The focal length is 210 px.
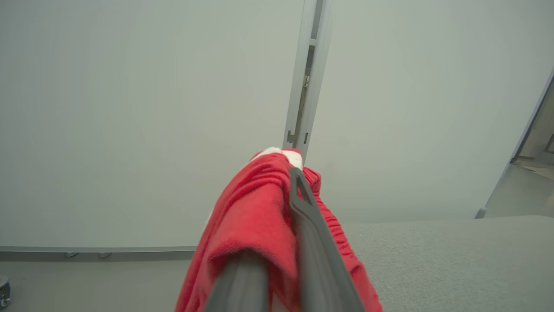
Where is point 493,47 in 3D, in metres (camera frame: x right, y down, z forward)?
(0.673, -0.335, 0.620)

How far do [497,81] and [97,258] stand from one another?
1.43 meters

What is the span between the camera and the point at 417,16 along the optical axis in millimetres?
553

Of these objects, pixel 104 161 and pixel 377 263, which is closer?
pixel 377 263

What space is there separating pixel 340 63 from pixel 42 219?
912mm

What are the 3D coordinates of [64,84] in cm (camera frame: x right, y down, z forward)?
(-48.0, -16.1, 45.8)

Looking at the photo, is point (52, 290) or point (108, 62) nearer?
point (108, 62)

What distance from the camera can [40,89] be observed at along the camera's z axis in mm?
449

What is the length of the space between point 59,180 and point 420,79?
103.1cm

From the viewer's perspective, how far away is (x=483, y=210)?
865 millimetres

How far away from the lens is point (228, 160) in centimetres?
60.4

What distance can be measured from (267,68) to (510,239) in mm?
702

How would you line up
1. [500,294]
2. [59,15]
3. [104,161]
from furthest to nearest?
1. [104,161]
2. [59,15]
3. [500,294]

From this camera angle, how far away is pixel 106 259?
65.9 centimetres

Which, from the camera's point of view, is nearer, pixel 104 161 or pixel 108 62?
pixel 108 62

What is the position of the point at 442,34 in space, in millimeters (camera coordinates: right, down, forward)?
(468, -343, 580)

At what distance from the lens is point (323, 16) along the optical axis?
0.51m

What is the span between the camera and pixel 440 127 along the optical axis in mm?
690

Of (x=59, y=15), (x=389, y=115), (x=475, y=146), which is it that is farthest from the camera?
(x=475, y=146)

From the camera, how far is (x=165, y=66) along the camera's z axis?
49.1 cm

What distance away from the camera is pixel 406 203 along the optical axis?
781 mm

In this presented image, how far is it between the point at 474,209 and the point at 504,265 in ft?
2.06

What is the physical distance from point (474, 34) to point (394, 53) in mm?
269
